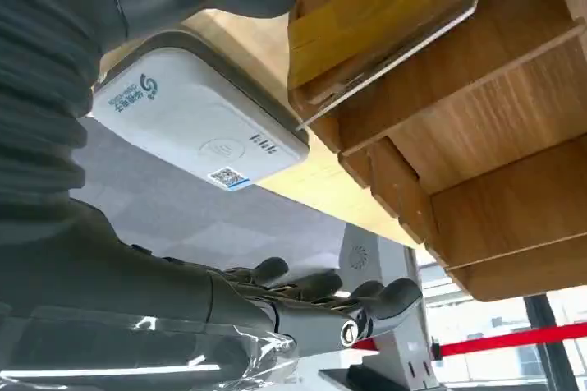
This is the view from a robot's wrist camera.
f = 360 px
Q: Need the white card sensor's length. A rough figure will do.
A: 12 cm
